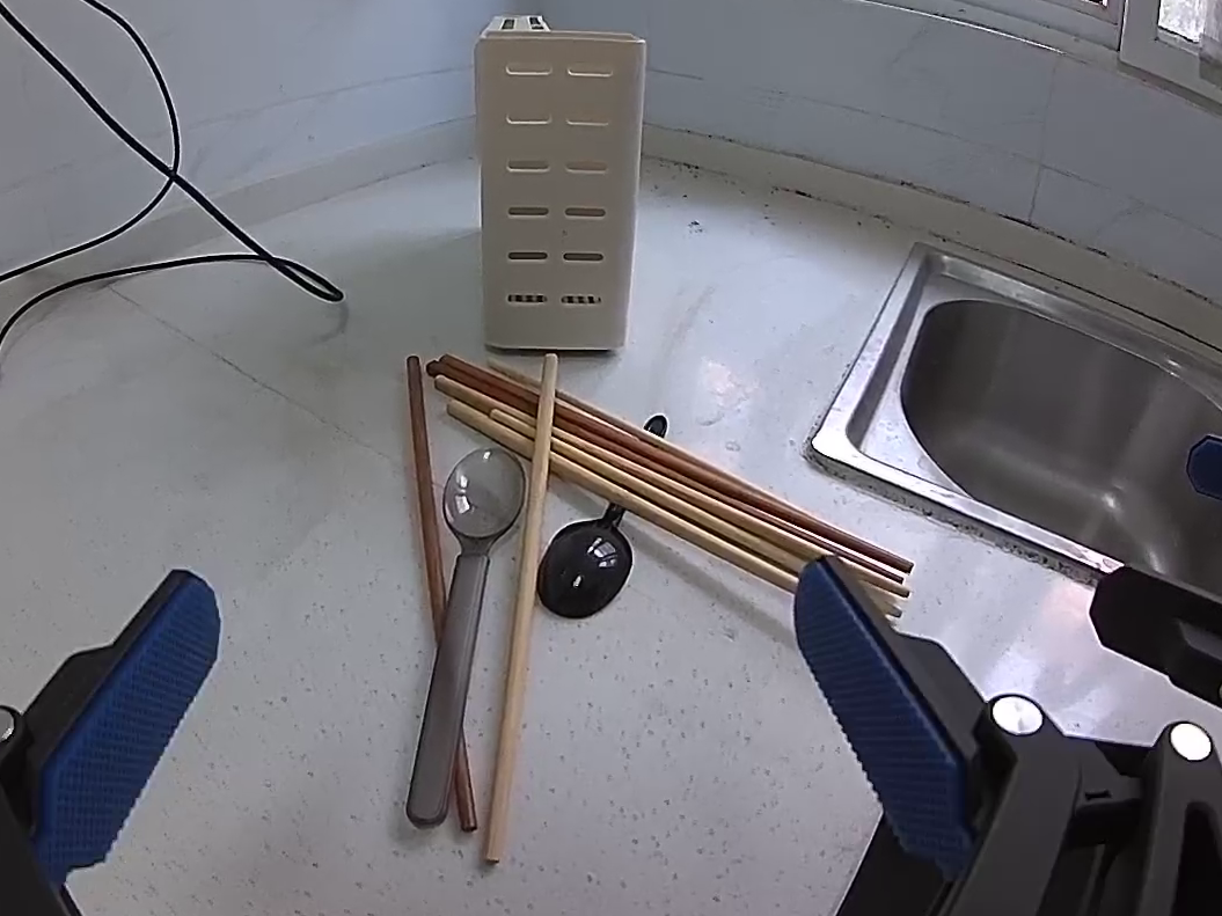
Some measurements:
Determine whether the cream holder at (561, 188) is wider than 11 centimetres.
no
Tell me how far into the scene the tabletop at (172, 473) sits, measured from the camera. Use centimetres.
29.7 centimetres
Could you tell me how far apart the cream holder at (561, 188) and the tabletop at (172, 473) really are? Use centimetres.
22.6 centimetres
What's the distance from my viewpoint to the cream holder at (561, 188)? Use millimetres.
331 millimetres
